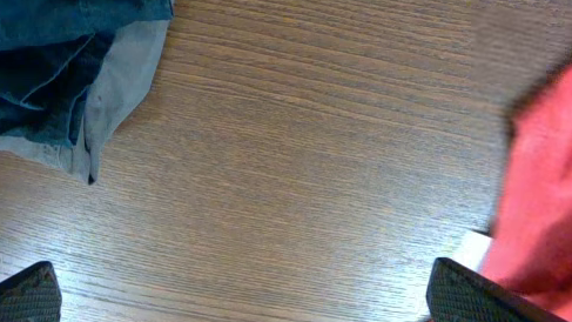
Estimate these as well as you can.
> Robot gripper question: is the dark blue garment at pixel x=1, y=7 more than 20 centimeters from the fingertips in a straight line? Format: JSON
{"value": false}
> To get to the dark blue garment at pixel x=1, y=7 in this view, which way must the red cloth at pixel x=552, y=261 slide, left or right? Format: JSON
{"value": "left"}
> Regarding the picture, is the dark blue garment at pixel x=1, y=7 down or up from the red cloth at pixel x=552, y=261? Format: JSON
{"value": "up"}
